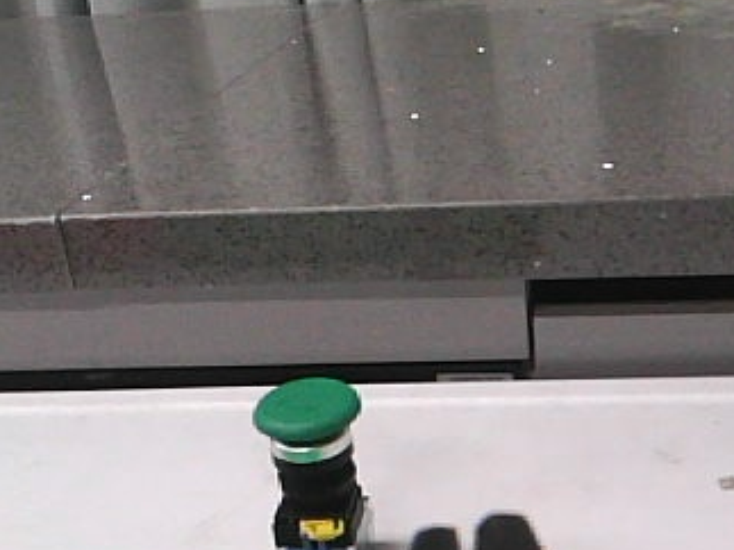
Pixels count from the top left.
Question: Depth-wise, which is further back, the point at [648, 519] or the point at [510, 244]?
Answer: the point at [510, 244]

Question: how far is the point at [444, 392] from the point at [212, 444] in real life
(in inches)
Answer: ~4.5 inches

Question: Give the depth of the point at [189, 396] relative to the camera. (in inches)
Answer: ~23.0 inches

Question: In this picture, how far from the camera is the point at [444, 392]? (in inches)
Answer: ~21.9 inches

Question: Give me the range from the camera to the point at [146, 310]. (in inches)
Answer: ~23.0 inches

